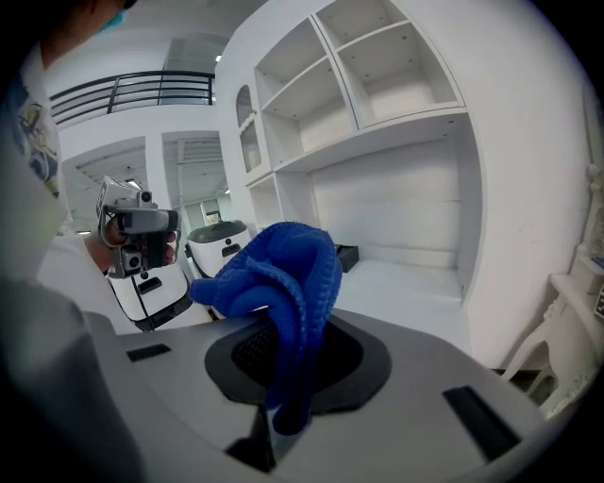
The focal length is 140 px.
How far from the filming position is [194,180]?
122.94 inches

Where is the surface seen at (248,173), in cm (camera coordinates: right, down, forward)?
(-30.0, -35.8, 72.7)

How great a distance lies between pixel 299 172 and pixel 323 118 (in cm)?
30.4

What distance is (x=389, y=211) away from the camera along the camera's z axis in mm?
548

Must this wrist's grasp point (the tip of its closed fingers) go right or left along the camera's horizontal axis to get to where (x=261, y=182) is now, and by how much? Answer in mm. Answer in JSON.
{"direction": "left", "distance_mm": 208}

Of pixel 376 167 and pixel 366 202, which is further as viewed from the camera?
pixel 366 202

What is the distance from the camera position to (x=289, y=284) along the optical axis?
78 mm

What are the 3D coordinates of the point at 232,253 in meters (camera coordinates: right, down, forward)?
(-0.572, 0.128, 1.095)

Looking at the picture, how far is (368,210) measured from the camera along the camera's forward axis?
0.611 meters

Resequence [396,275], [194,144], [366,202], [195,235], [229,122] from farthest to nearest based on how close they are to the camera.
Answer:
[194,144] → [229,122] → [195,235] → [366,202] → [396,275]

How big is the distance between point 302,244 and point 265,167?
2.097ft

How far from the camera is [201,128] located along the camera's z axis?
1.342 meters

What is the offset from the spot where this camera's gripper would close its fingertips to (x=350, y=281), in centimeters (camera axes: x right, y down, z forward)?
(20.2, 12.7, 44.6)

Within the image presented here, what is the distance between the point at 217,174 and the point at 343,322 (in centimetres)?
431.5

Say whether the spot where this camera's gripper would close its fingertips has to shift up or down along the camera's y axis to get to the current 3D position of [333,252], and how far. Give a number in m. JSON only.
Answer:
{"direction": "up", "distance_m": 0.044}

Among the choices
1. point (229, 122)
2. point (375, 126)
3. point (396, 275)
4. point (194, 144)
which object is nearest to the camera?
point (375, 126)

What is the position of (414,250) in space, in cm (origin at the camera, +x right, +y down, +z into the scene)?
(47.1, 5.4, 51.2)

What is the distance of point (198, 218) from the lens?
193.77 inches

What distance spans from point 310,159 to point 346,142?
180 millimetres

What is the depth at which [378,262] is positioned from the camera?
0.622 meters

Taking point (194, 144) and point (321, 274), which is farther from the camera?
point (194, 144)

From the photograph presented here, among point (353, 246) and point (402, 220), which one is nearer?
point (402, 220)

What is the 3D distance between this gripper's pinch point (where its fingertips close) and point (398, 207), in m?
0.600

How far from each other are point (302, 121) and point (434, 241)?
34.47 inches

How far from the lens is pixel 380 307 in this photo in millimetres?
390

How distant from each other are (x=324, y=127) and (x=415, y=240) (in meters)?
0.670

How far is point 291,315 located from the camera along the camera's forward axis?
7.4cm
